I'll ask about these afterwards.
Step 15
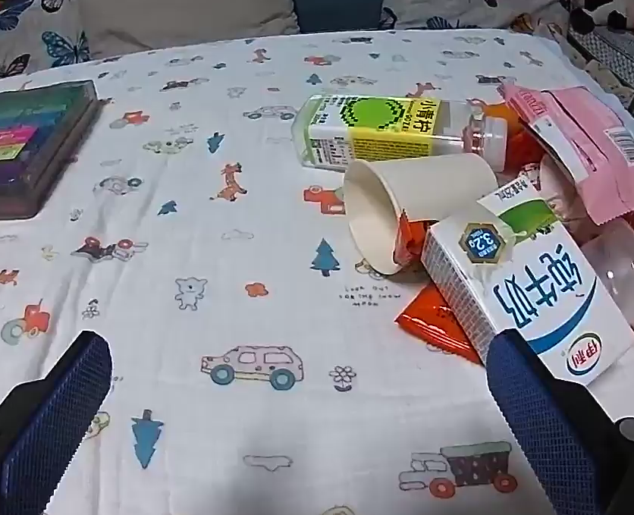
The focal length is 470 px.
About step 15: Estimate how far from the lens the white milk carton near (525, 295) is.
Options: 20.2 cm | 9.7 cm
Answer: 20.2 cm
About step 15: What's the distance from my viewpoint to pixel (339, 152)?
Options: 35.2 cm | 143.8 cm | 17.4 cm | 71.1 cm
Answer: 35.2 cm
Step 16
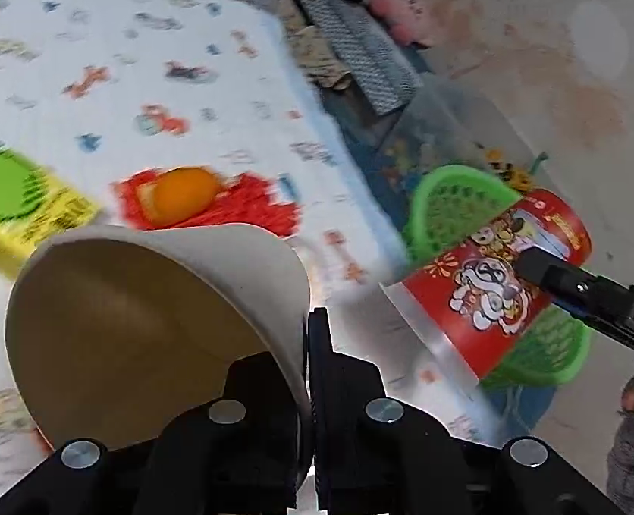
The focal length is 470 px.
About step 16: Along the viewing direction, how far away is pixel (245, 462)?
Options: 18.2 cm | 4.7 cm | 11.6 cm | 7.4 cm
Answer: 7.4 cm
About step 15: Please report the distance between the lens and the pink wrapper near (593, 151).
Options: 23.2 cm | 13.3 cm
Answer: 23.2 cm
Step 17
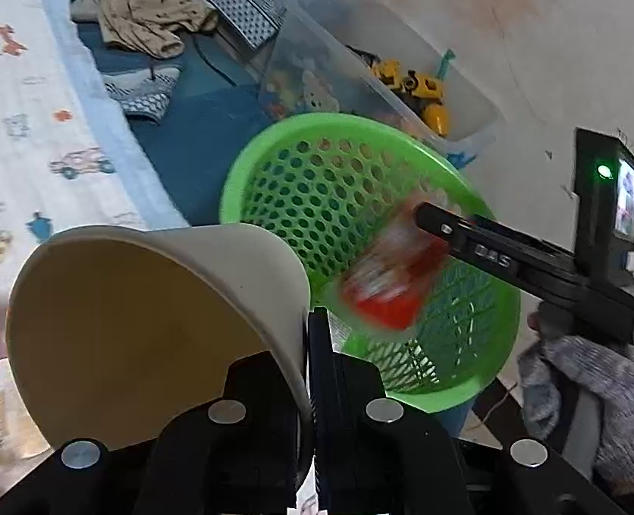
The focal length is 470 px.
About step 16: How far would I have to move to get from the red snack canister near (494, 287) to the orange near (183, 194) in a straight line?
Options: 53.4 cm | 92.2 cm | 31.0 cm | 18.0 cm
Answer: 18.0 cm
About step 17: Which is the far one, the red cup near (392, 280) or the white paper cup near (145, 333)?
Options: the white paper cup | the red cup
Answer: the red cup
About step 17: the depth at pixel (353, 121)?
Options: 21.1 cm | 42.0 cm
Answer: 42.0 cm
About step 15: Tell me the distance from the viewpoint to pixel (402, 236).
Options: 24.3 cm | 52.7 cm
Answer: 24.3 cm
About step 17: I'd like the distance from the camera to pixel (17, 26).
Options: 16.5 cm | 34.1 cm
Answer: 34.1 cm
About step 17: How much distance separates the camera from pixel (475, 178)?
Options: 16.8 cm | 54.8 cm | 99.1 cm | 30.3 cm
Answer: 99.1 cm
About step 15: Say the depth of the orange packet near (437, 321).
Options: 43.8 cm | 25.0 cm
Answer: 25.0 cm
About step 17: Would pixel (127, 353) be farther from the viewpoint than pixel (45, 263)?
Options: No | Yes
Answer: Yes
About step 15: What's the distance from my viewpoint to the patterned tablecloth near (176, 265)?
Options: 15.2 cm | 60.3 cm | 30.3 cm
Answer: 30.3 cm
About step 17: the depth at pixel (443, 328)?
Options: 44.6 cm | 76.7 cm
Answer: 44.6 cm
